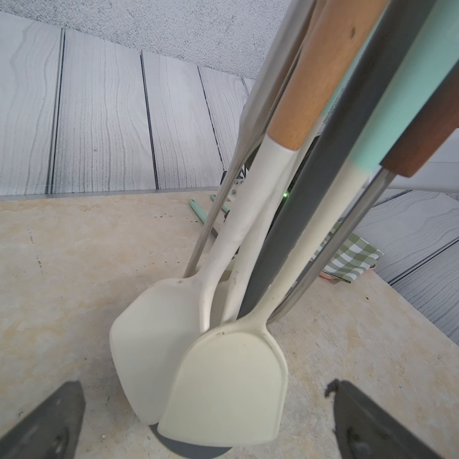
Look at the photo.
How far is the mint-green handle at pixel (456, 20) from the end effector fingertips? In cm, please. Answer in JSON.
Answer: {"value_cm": 14.0}
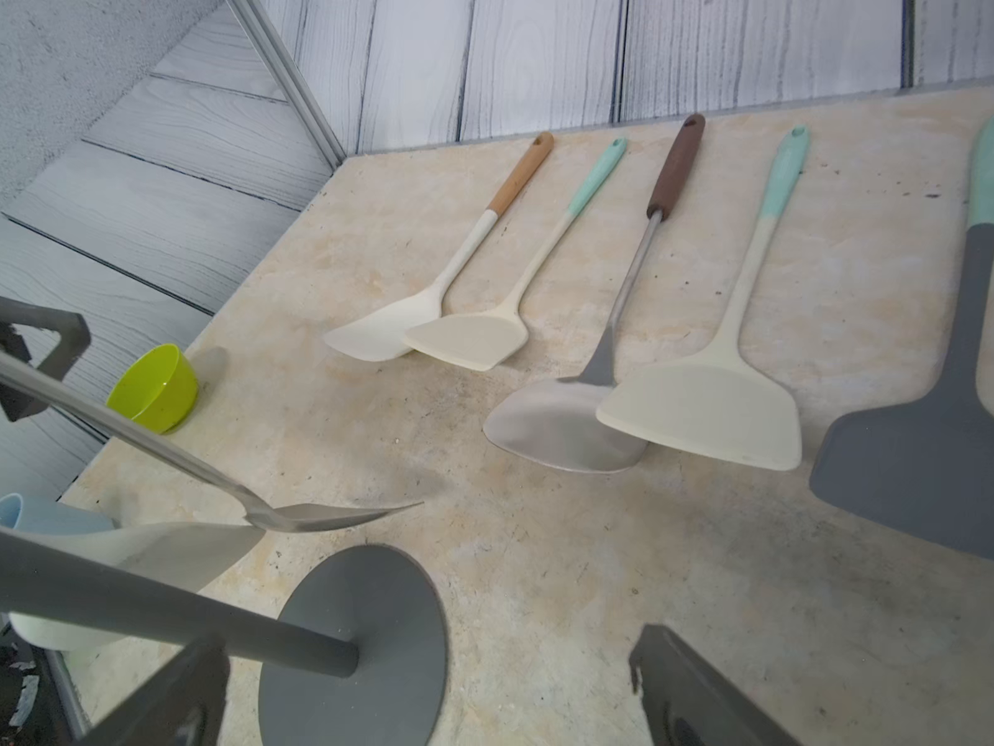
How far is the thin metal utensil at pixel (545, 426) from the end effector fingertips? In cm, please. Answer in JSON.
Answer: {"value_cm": 18.7}
